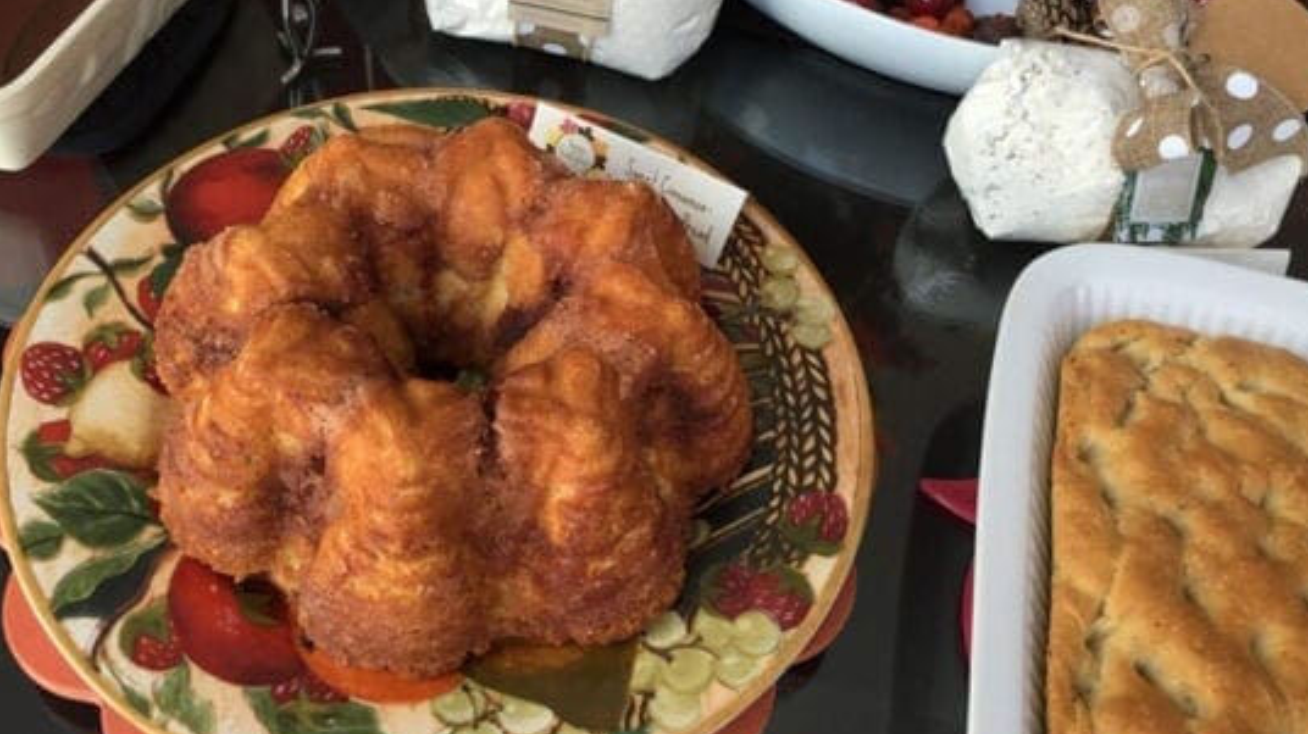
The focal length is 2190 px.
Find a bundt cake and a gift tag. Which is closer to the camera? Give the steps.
Bundt cake: pixel (445, 401), depth ≈ 80.8 cm
Gift tag: pixel (645, 167), depth ≈ 97.3 cm
Comparison: 80.8 < 97.3
Closer to the camera: bundt cake
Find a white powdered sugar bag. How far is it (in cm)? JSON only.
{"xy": [1072, 157], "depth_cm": 97.5}
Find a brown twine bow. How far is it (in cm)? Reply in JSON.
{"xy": [1187, 86], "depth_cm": 96.0}
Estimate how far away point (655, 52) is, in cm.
106.6
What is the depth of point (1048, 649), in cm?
81.8
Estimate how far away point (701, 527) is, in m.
0.88
